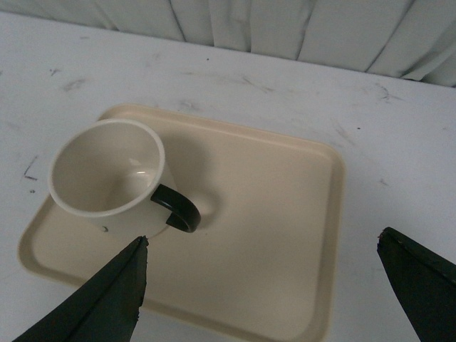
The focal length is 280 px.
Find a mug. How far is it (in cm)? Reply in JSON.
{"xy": [111, 179], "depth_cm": 31.1}
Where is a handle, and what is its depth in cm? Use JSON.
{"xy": [184, 217], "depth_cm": 23.2}
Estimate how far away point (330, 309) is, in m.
0.251
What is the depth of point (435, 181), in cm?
32.2
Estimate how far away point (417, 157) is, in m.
0.338
